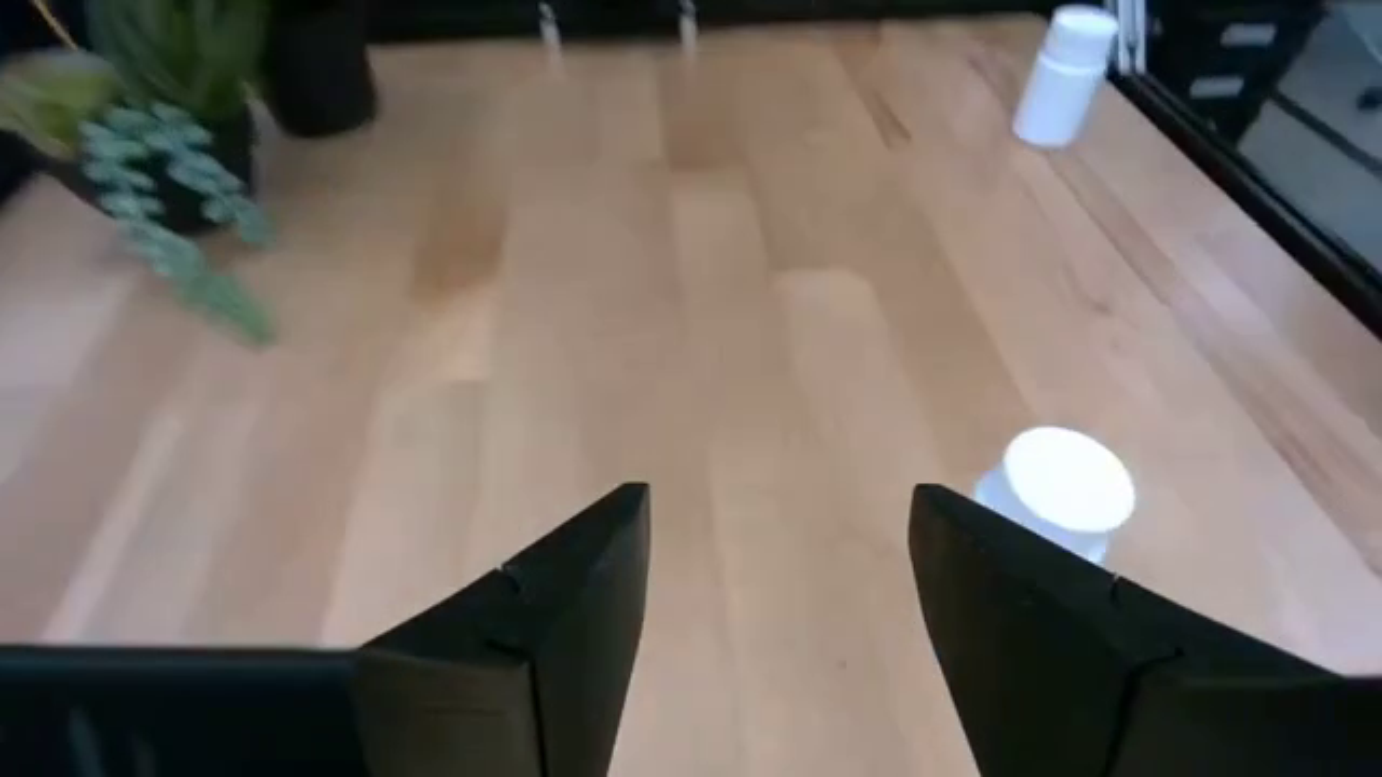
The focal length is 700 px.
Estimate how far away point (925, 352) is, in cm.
32.6
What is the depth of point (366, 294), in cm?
35.1
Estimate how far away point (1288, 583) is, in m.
0.251
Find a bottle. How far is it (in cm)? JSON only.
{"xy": [1063, 83], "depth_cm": 41.7}
